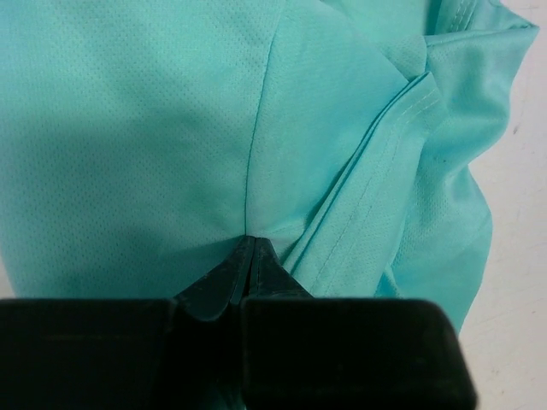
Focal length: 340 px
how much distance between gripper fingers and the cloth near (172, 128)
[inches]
approx 2.4 in

